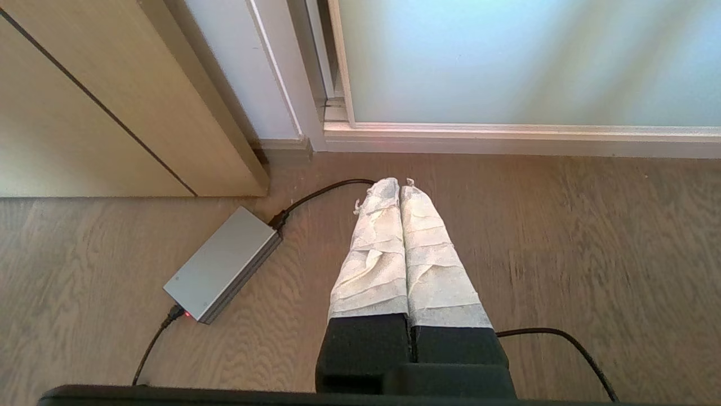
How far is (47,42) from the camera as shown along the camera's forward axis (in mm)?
420

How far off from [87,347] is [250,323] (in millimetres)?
322

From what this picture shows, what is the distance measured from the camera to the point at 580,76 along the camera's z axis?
643 millimetres

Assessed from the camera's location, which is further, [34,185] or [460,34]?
[34,185]

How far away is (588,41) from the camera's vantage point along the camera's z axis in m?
0.578

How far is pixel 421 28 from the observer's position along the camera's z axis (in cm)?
57.4

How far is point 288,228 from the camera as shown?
0.788 m

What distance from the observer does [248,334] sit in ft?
2.301

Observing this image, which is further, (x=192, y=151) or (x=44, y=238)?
(x=44, y=238)

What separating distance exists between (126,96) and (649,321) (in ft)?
3.091

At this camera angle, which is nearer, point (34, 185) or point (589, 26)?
point (589, 26)

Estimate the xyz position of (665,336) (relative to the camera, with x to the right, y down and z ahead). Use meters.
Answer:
(0.550, 0.231, 0.661)

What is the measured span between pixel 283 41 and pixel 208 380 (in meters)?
0.603

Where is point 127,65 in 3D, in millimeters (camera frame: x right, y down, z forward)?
(-287, -175, 449)

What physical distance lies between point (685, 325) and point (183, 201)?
3.376 feet

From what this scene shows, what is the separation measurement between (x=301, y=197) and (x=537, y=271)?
1.669 ft

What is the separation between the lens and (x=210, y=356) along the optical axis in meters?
0.689

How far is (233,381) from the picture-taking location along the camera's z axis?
0.666 meters

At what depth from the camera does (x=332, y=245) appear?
2.516 ft

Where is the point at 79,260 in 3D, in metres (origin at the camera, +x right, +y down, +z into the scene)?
(-0.605, 0.110, 0.784)

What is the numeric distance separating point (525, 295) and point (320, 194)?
0.463m
